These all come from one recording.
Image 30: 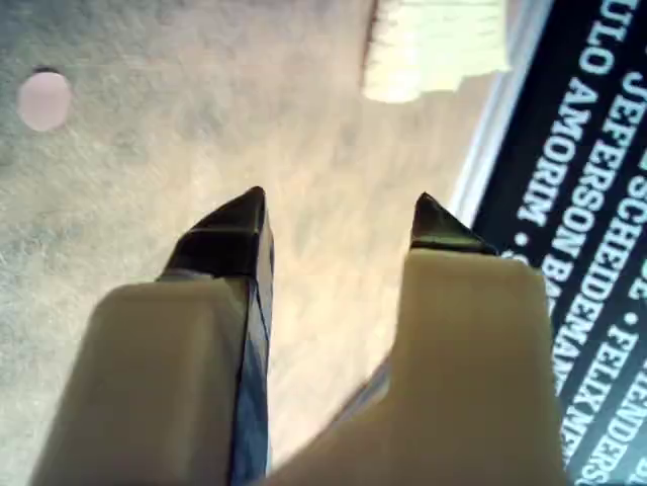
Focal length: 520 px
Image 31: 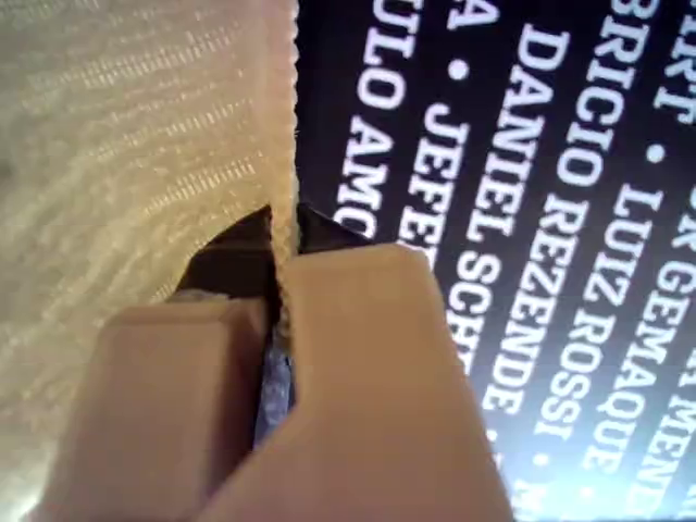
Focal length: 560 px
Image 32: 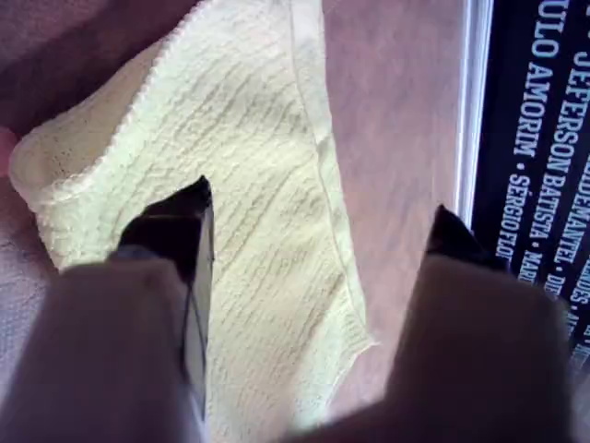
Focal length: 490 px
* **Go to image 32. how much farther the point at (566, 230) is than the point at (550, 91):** 17 cm
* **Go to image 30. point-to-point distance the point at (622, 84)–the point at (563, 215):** 14 cm
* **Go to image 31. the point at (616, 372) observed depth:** 40 cm
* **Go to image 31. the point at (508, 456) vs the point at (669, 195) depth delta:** 7 cm
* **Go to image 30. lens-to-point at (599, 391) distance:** 57 cm
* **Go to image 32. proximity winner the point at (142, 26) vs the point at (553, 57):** The point at (142, 26)
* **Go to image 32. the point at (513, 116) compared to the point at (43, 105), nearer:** The point at (43, 105)
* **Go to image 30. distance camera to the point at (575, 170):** 52 cm
